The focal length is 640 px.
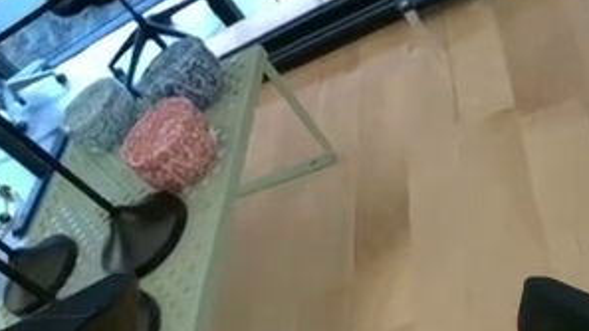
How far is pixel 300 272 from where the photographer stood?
0.528 metres

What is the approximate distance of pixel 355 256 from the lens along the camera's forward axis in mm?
507

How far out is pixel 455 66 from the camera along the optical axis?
59.4 centimetres

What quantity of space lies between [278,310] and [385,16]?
13.59 inches

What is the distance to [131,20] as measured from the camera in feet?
10.905

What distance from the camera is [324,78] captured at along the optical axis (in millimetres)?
700

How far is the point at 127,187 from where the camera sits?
496 millimetres

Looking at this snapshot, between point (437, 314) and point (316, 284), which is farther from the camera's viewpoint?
point (316, 284)

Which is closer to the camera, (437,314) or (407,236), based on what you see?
(437,314)

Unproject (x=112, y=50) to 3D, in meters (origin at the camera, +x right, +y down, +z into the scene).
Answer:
(-0.995, -0.623, 3.475)

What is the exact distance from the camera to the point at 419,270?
46.5cm

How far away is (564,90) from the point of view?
1.650 ft

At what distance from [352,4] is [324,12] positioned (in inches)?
1.34

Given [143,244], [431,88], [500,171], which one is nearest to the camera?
[143,244]

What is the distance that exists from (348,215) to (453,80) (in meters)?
0.157

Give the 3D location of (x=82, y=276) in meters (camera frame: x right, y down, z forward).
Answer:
(-0.149, 0.078, 0.442)

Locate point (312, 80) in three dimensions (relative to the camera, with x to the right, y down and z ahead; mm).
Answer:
(19, -93, 713)

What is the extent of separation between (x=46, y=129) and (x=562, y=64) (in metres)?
3.404

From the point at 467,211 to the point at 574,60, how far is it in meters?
0.155

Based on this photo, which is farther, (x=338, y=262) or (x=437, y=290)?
(x=338, y=262)

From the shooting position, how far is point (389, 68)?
648 millimetres

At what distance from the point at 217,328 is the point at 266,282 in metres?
0.057

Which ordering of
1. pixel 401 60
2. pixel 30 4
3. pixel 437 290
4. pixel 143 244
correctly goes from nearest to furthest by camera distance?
1. pixel 143 244
2. pixel 437 290
3. pixel 401 60
4. pixel 30 4
